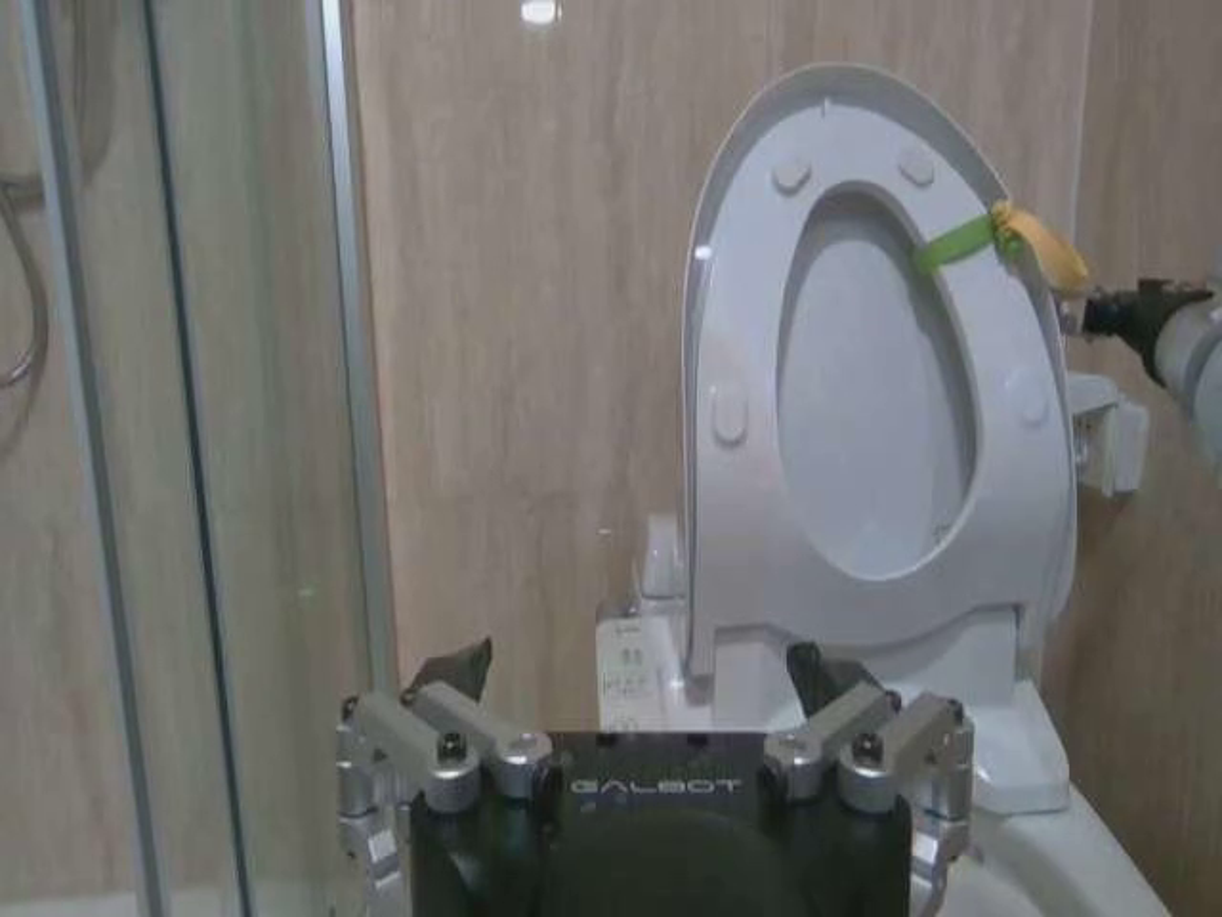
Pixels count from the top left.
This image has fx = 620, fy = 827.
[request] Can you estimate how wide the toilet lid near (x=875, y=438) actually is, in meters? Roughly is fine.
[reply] About 0.36 meters
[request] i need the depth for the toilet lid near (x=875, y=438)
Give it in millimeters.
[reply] About 653 millimeters
